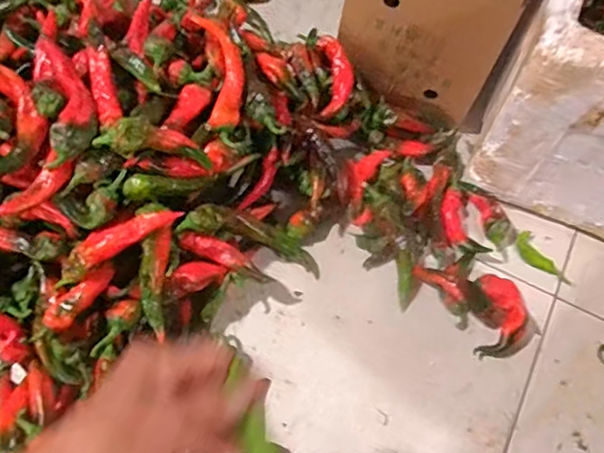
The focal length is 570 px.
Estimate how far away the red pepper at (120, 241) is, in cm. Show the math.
Endpoints: (57, 287), (181, 211)
Actual span ≈ 13.6 cm
Apparent span = √((181 - 57)² + (287 - 211)²) = 145 px
Distance = focal length × actual span / apparent span = 570 × 13.6 / 145 = 53.5 cm
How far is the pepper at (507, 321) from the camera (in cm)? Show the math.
Endpoints: (495, 275), (496, 358)
Actual span ≈ 9.0 cm
Apparent span = √((496 - 495)² + (358 - 275)²) = 83 px
Distance = focal length × actual span / apparent span = 570 × 9.0 / 83 = 61.8 cm
